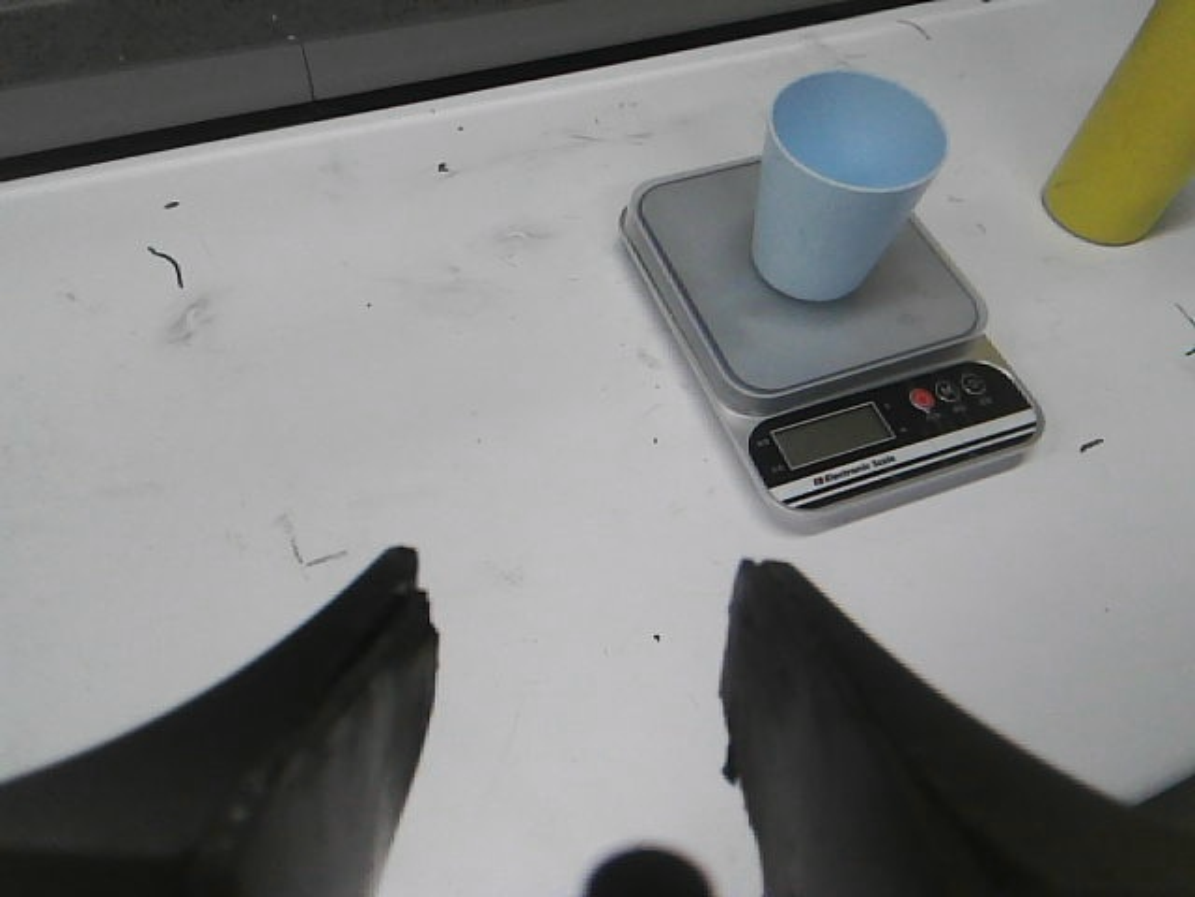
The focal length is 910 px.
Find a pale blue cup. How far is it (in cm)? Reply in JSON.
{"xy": [856, 144], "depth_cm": 42.3}
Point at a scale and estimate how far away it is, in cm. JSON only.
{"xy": [872, 400], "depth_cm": 42.9}
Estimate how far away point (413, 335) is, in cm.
46.1
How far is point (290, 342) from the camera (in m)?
0.453
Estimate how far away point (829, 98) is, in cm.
41.2
